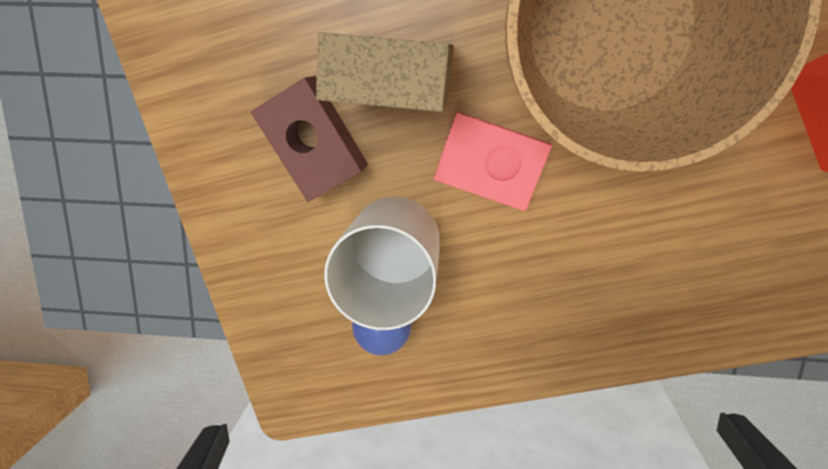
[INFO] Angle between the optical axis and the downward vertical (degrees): 19
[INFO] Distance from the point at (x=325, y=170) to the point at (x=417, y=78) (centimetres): 11
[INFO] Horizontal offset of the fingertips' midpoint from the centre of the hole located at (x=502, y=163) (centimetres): 2
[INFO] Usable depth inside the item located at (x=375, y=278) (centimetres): 7
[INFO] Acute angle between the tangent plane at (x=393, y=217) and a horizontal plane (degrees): 89
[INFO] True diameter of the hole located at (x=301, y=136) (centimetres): 2
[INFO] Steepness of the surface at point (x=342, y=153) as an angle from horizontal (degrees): 1
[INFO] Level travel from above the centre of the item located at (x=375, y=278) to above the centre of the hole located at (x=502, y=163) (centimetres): 9
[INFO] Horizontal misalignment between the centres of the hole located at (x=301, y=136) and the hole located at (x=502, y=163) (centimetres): 13
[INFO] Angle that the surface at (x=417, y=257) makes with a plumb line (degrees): 90
